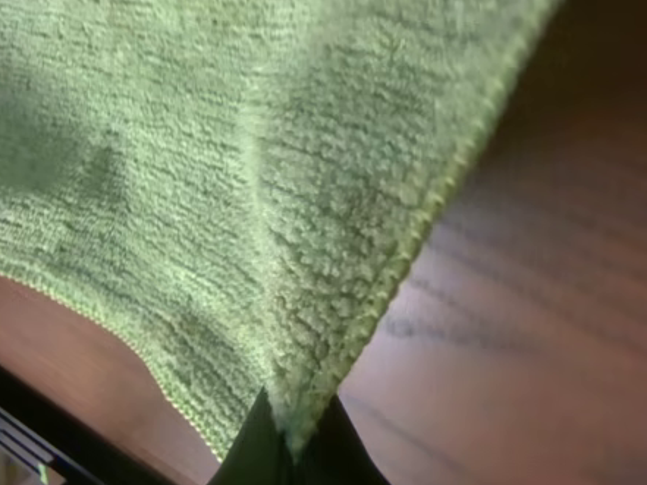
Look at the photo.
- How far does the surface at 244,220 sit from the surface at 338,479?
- The surface at 338,479 and the surface at 244,220 are 3.7 inches apart.
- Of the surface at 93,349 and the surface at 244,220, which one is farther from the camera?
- Of the surface at 244,220 and the surface at 93,349, the more distant from the viewpoint is the surface at 93,349.
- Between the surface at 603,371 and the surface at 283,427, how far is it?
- The actual distance between the surface at 283,427 and the surface at 603,371 is close to 4.3 inches.
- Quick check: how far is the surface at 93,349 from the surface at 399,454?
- The vector from the surface at 93,349 to the surface at 399,454 has a length of 6.8 inches.
